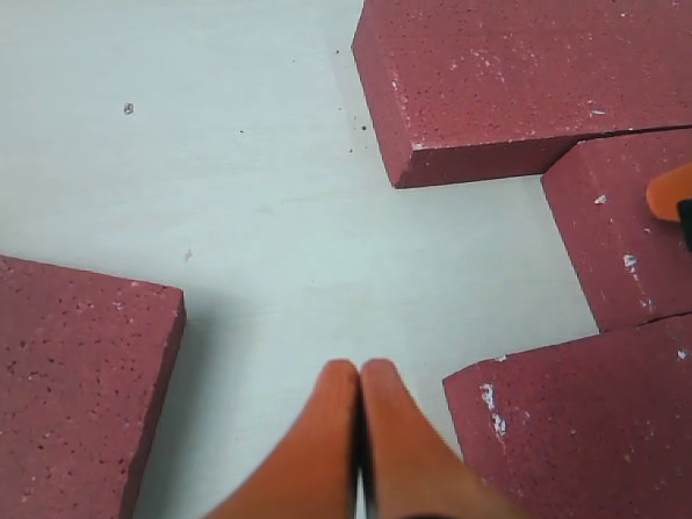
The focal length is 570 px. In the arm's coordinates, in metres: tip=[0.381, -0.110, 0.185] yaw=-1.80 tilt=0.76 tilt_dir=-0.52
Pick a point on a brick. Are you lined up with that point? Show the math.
Brick: pixel (81, 343)
Going straight down, the gripper lands at: (254, 444)
Gap right in the picture ≈ -0.083 m
Gap up in the picture ≈ 0.040 m
Picture right, in the arm's axes = (cos(yaw), sin(yaw)) = (cos(-1.80), sin(-1.80)) = (-0.227, -0.974)
Picture up, in the arm's axes = (-sin(yaw), cos(yaw)) = (0.974, -0.227)
Move = gap right × picture right + gap up × picture up = -0.083 × (-0.227, -0.974) + 0.040 × (0.974, -0.227) = (0.058, 0.072) m
Target = tip + move = (0.381, -0.110) + (0.058, 0.072) = (0.439, -0.038) m
Distance to move = √(0.058² + 0.072²) = 0.092 m
Lined up (within 0.02 m)? 0.092 ≥ 0.02, so no
